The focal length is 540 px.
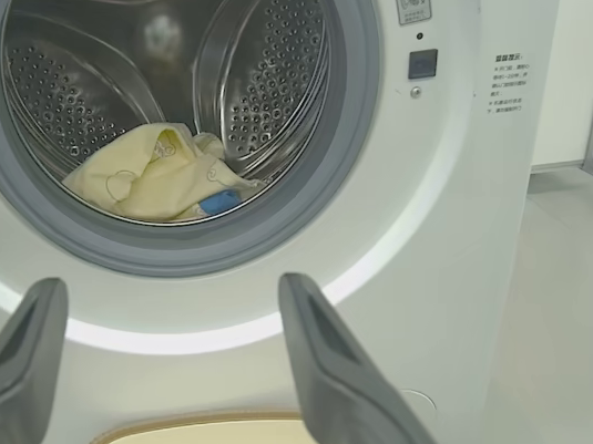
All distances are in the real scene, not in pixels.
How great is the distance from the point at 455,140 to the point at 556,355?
68.8 centimetres

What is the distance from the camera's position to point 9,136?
1.395ft

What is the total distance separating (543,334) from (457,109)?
737 mm

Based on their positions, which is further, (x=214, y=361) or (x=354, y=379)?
(x=214, y=361)

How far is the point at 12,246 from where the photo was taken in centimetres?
45.1

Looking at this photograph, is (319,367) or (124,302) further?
(124,302)

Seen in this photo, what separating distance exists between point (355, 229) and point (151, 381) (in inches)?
10.11

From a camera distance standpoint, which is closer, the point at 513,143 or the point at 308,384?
the point at 308,384

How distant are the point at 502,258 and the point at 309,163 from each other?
19.9 centimetres

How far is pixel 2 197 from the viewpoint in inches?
17.25

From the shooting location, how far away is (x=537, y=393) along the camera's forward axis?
3.068ft

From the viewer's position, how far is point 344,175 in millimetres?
496

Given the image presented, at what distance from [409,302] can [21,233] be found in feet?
1.218

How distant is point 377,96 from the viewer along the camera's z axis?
18.58 inches

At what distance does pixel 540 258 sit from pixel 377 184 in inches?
37.94

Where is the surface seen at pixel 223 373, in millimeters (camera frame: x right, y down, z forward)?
(-74, 159, 563)

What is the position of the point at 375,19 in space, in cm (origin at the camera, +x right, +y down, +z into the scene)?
(5.8, -15.5, 44.1)

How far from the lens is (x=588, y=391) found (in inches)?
37.89

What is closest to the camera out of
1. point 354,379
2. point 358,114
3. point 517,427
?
point 354,379

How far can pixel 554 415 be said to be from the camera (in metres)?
0.898

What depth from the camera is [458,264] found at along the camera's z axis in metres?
0.542

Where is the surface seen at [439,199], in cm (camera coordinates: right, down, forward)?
(11.9, -1.8, 50.5)

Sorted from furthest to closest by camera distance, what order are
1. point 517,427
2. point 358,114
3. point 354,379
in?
1. point 517,427
2. point 358,114
3. point 354,379
